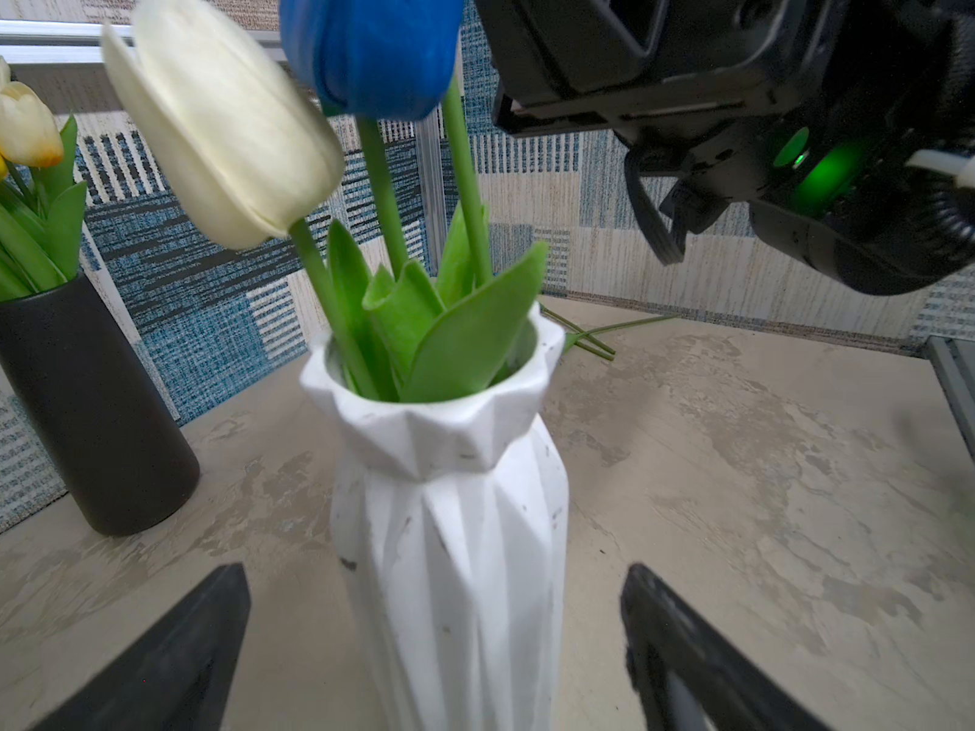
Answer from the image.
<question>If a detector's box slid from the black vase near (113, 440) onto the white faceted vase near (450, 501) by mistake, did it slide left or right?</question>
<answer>Right</answer>
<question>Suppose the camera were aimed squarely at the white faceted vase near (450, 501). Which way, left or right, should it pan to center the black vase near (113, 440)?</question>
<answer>Left</answer>
